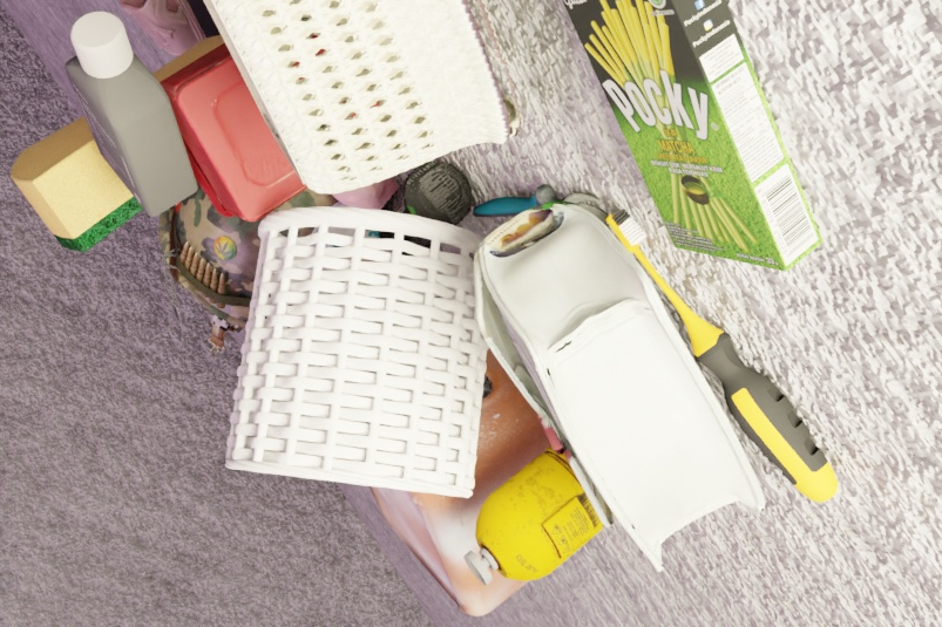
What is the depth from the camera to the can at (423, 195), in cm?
86.0
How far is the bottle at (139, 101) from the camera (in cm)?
80.0
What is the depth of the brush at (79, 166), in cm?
102.1
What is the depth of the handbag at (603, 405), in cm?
65.3
